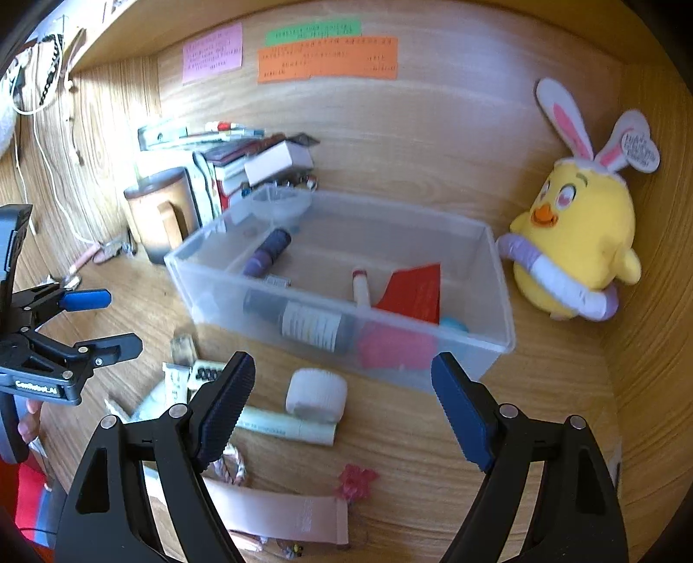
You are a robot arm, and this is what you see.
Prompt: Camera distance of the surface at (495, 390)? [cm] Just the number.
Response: 18.1

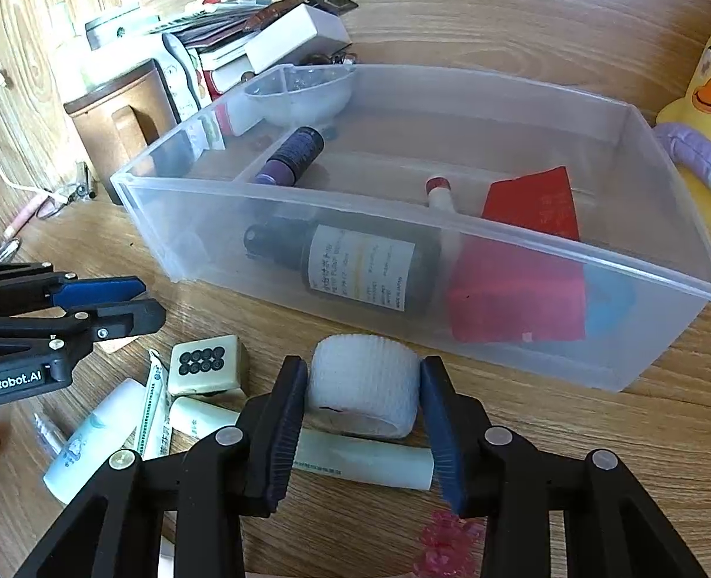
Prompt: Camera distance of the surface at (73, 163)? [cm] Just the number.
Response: 36.3

